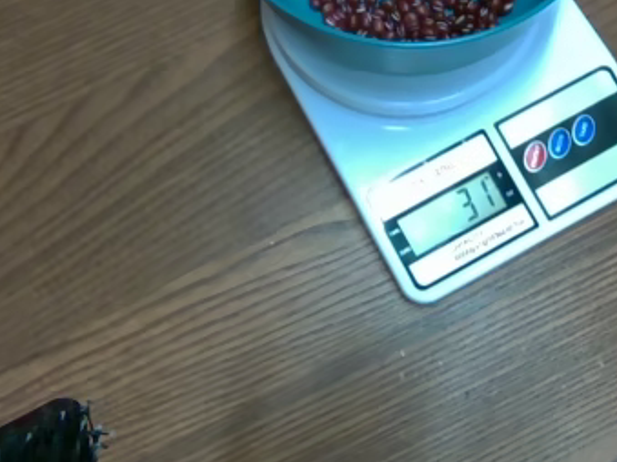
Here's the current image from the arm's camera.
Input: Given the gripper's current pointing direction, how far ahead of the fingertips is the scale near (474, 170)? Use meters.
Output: roughly 0.205 meters
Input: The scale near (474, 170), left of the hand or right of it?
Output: right
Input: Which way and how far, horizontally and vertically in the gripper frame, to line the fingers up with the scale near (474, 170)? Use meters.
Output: right: 0.046 meters / down: 0.033 meters
